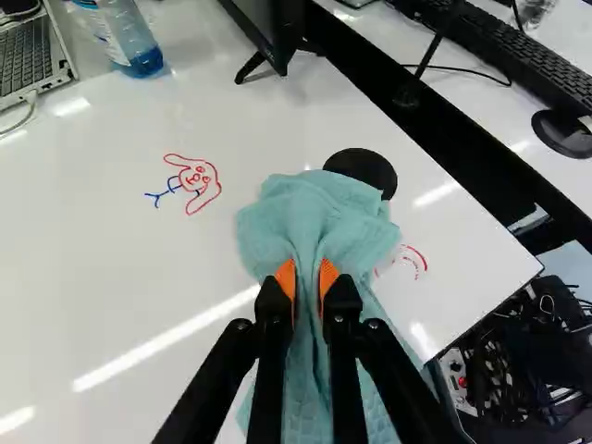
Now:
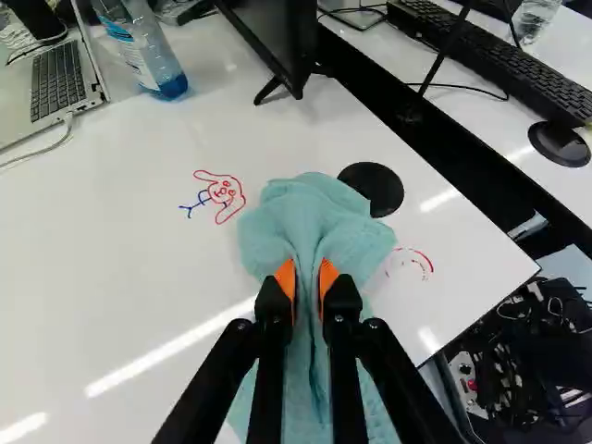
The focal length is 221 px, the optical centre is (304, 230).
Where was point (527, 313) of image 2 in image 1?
[519, 310]
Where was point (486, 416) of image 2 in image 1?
[475, 414]
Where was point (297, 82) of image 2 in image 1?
[280, 57]
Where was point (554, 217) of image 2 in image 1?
[557, 212]
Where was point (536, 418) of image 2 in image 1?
[525, 417]
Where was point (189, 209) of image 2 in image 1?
[156, 197]
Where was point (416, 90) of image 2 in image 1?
[413, 72]
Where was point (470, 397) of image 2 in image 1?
[460, 394]
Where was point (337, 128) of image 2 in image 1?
[326, 110]
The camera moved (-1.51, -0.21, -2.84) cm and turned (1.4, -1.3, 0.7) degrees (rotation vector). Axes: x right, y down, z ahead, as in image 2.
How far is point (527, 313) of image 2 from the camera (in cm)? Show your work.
Match in image 1: (519, 310)
Lens distortion: too large to triangulate
Depth by eye ~ 73.9 cm
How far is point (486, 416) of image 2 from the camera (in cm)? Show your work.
Match in image 1: (475, 414)
Lens distortion: too large to triangulate
Depth by eye ~ 67.2 cm
